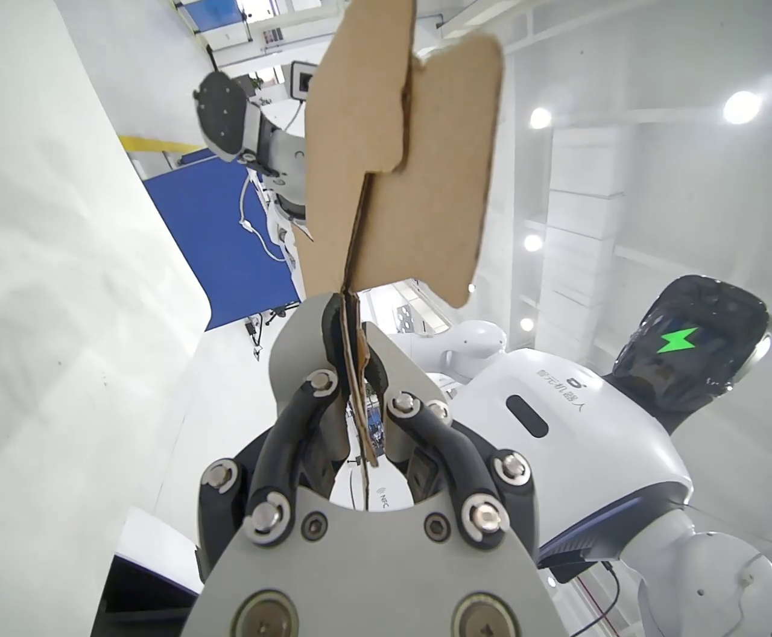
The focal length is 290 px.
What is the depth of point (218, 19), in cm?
386.2
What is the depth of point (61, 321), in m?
0.268
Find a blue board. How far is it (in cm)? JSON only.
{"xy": [196, 199], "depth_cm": 99.5}
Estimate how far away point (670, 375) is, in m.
0.416
